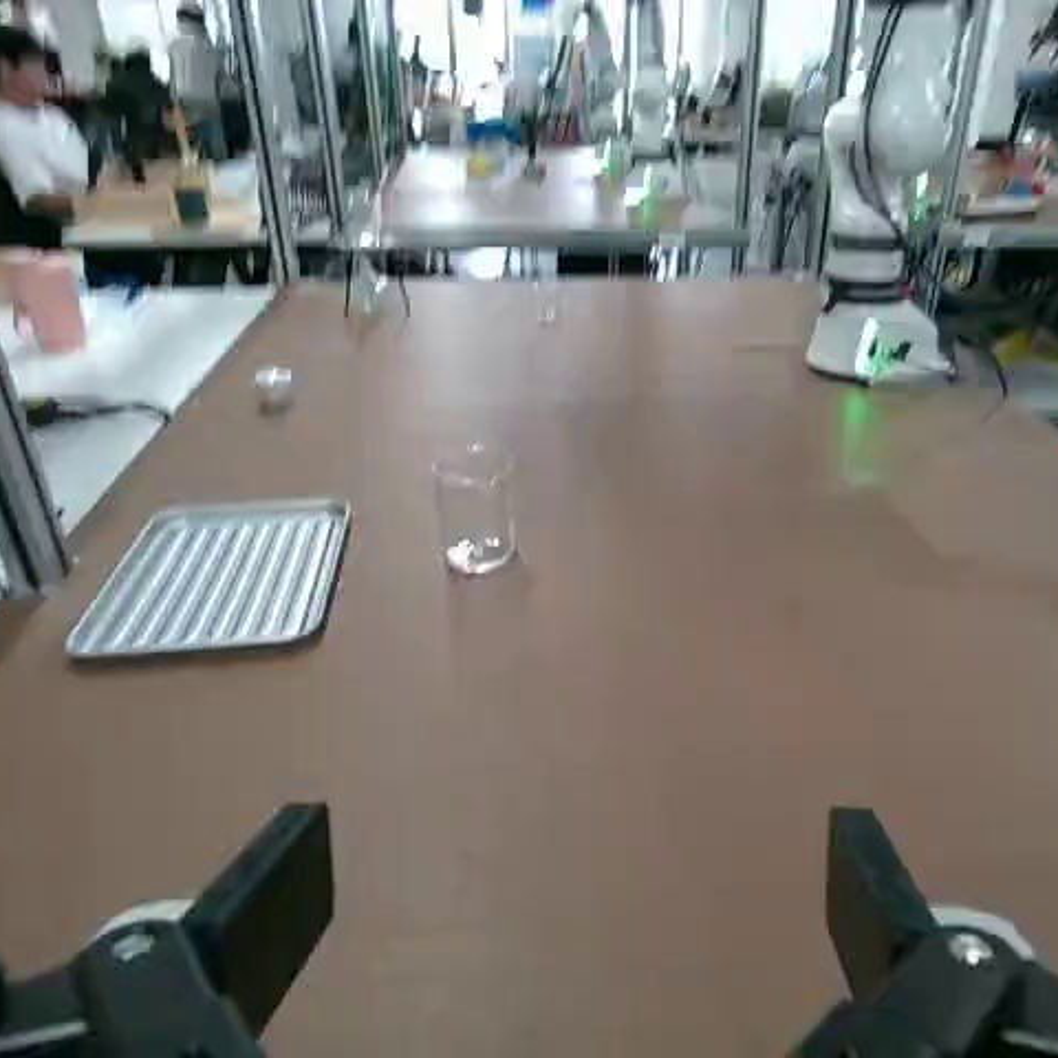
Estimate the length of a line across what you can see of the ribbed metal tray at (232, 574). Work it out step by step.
Actual size ≈ 20.3 cm
Edge pixels: (104, 586), (335, 569)
Size in the image = √((335 - 104)² + (586 - 569)²) = 232 px
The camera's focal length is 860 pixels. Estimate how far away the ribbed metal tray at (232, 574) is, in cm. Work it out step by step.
Distance = focal length × actual size / size in the image = 860 × 20.3 / 232 = 75.2 cm
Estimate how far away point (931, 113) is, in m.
1.089
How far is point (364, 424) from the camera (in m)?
1.122
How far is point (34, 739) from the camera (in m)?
0.602
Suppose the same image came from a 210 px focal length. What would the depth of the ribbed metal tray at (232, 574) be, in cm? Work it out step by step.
Distance = focal length × actual size / size in the image = 210 × 20.3 / 232 = 18.4 cm
